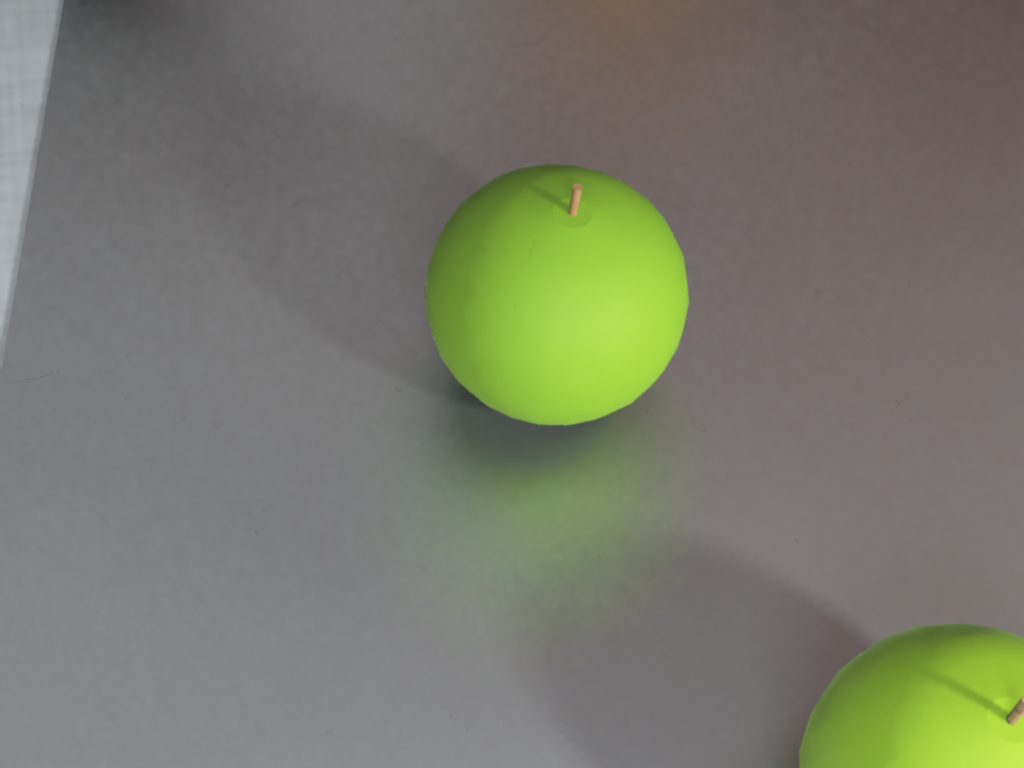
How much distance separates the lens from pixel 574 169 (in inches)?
18.47

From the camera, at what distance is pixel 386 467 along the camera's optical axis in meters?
0.48

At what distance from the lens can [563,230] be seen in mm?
448

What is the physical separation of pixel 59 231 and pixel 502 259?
0.512 ft

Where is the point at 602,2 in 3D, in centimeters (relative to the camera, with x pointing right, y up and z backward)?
(3.3, 13.9, -61.1)

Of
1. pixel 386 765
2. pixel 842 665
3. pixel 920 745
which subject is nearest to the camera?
pixel 920 745

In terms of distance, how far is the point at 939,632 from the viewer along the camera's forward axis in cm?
39.6

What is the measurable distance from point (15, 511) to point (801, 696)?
0.720 feet

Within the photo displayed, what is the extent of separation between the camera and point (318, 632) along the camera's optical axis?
1.464 feet

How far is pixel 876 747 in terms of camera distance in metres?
0.38

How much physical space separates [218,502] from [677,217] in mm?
182

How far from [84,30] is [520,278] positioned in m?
0.22

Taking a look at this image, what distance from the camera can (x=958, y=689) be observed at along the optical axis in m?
0.38

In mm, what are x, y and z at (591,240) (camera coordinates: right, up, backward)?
(21, 38, -448)

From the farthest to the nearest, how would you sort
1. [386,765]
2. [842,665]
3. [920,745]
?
1. [842,665]
2. [386,765]
3. [920,745]

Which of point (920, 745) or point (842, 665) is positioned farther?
point (842, 665)

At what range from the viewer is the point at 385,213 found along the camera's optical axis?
0.54 meters

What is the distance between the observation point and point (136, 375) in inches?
19.29

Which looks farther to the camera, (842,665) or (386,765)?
(842,665)

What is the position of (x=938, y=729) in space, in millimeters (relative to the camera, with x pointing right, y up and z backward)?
(95, -77, -372)

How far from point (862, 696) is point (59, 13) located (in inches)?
14.39

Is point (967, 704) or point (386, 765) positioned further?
point (386, 765)

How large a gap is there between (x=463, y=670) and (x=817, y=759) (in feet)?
0.33
